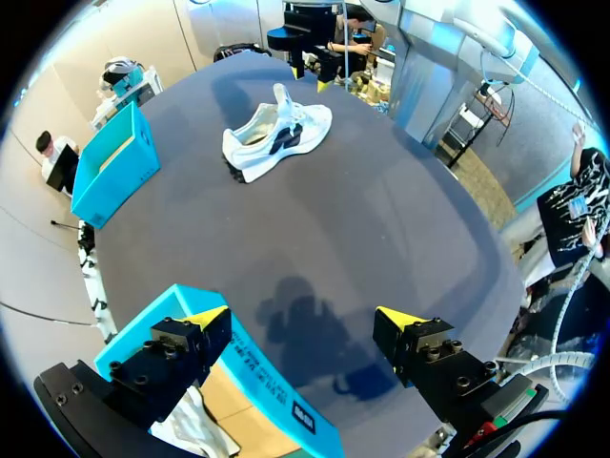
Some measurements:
depth of the white sneaker at (277, 134)
Answer: about 37 cm
Which is nearer to us in this shot, the surface at (341, 343) or the surface at (355, 126)?
Answer: the surface at (341, 343)
The surface at (307, 306) — depth?
Answer: about 34 cm
How much further away from here is the surface at (324, 150) than the surface at (229, 228)?
Answer: about 7 cm
How far off is the surface at (431, 132) from whoever took this picture?
Answer: about 71 cm
Estimate how far from the lens the surface at (272, 175) is.
Answer: about 43 cm
